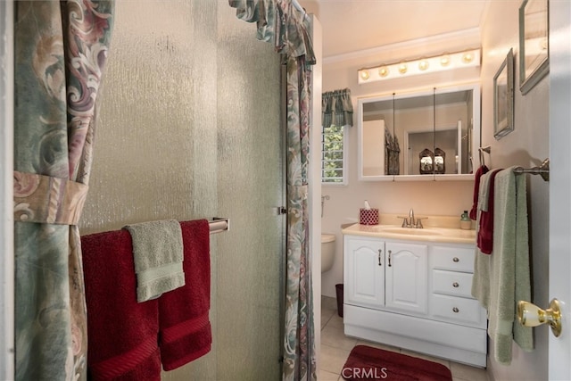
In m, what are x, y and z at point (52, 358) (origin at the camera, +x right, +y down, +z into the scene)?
(-0.36, 0.26, 0.45)

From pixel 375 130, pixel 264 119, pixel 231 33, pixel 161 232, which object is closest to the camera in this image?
pixel 161 232

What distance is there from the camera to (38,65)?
453 millimetres

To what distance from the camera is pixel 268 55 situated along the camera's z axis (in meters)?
1.40

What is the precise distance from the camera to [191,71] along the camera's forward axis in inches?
38.4

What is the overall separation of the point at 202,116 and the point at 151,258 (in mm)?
523

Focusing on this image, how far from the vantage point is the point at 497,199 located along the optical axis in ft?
4.07

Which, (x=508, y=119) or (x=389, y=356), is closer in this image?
(x=508, y=119)

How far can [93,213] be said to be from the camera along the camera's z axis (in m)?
0.71

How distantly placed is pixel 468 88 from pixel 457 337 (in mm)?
1856

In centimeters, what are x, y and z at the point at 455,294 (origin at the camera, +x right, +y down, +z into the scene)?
(115, 70, 196)

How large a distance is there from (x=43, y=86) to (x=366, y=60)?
276cm

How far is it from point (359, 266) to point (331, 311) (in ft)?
2.53

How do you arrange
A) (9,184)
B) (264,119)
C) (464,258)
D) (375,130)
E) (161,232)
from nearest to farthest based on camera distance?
(9,184) → (161,232) → (264,119) → (464,258) → (375,130)

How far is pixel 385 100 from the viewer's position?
8.48 feet

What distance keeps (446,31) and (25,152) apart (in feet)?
9.43

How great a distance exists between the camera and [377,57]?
8.80ft

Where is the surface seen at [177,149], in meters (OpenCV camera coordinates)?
(-0.35, -0.13, 0.93)

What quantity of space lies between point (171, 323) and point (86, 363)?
212 mm

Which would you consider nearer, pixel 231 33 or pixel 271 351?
pixel 231 33

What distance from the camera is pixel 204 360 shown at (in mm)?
1038

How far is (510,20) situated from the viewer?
1.43 meters
